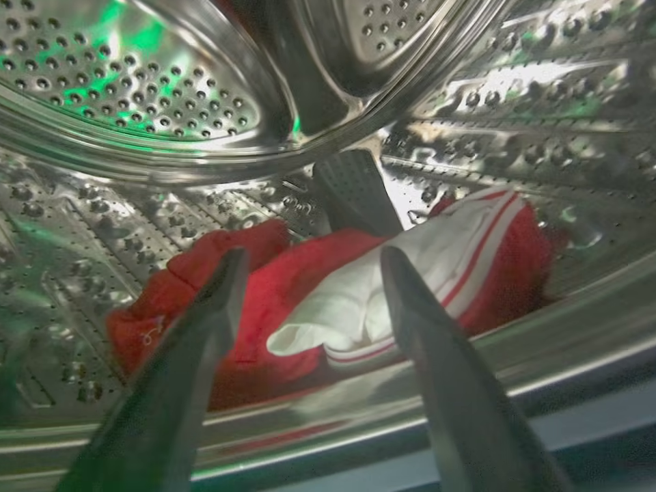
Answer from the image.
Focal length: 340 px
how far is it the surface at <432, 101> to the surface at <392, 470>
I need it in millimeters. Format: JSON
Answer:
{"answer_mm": 321}
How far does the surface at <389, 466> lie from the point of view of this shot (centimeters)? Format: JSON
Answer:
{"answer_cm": 13.0}
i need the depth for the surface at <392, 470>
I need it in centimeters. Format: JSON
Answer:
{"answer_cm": 12.9}
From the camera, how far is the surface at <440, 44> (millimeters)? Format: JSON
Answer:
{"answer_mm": 323}
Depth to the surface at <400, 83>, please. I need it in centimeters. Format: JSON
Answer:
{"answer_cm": 35.0}
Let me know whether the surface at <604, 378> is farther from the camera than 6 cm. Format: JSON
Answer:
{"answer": true}
